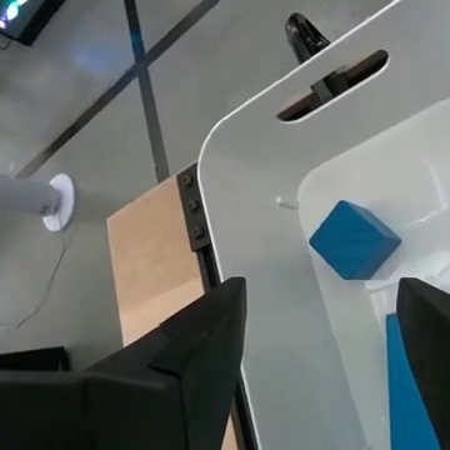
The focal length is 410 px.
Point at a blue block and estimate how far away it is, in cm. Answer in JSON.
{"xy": [354, 241], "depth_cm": 19.9}
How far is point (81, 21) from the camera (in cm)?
216.6
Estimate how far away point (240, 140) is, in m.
0.204
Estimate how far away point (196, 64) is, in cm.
160.4
